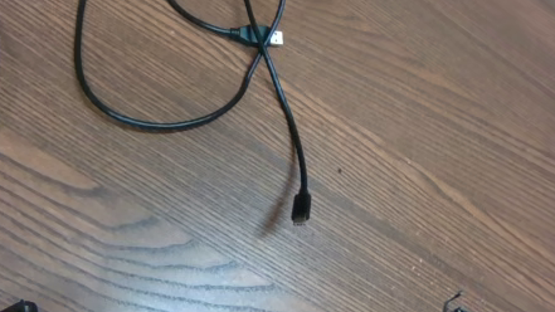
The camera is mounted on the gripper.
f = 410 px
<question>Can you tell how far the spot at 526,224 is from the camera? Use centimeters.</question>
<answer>40.8 cm</answer>
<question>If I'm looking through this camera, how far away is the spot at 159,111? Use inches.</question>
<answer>11.6 in</answer>
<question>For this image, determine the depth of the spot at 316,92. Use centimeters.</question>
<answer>36.5 cm</answer>
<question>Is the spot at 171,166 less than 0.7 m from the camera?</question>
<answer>yes</answer>
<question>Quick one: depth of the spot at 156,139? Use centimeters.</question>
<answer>28.6 cm</answer>
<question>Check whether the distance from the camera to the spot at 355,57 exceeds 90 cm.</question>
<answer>no</answer>
